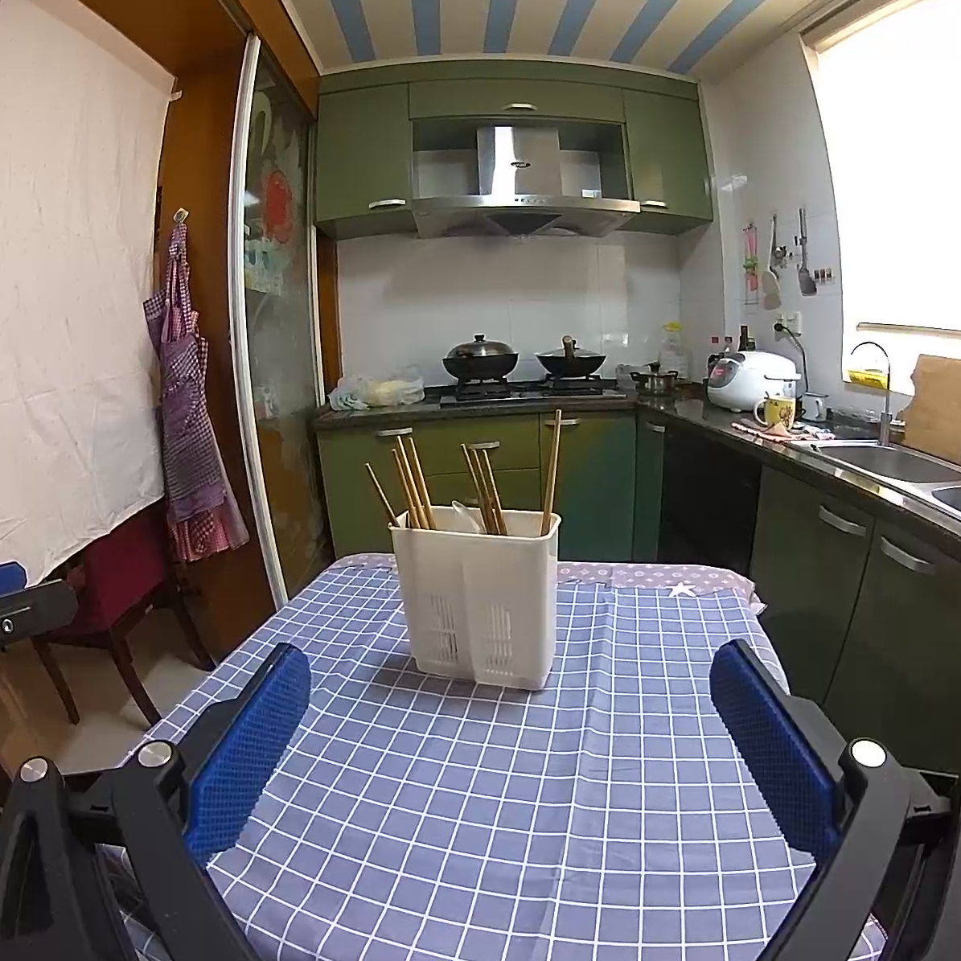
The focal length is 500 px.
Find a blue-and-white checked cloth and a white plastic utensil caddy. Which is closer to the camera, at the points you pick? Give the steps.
Blue-and-white checked cloth: at (572, 852), depth ~ 27.1 cm
White plastic utensil caddy: at (478, 598), depth ~ 41.9 cm
Compare the depths: 27.1 < 41.9
Closer to the camera: blue-and-white checked cloth
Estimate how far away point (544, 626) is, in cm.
41.5
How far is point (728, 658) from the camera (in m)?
0.099
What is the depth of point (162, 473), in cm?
121.0
